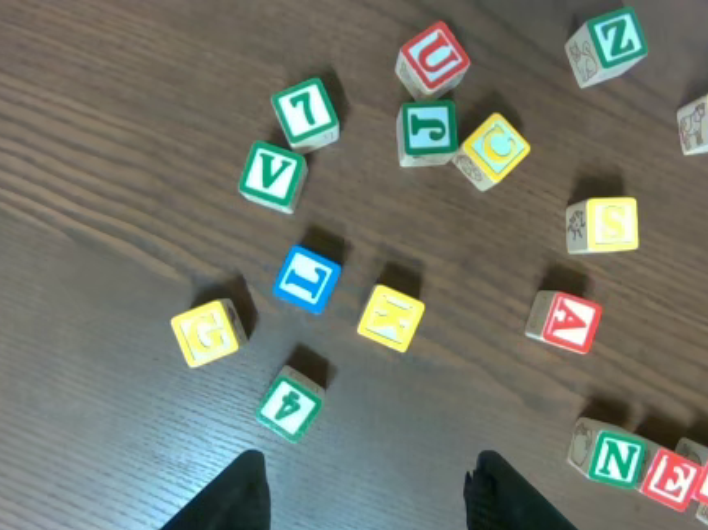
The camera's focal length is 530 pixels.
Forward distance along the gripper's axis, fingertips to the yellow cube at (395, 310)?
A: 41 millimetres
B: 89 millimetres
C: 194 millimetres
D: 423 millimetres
C
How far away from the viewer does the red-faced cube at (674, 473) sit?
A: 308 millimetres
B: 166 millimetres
A
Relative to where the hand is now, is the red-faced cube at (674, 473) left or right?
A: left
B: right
B
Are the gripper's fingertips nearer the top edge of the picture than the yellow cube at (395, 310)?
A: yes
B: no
B
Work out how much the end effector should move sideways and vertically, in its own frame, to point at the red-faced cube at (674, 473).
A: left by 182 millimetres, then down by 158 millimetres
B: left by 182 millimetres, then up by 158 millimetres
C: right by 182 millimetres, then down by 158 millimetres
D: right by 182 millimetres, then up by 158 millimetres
C
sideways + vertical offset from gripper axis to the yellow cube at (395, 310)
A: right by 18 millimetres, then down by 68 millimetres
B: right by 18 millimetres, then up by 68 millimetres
A
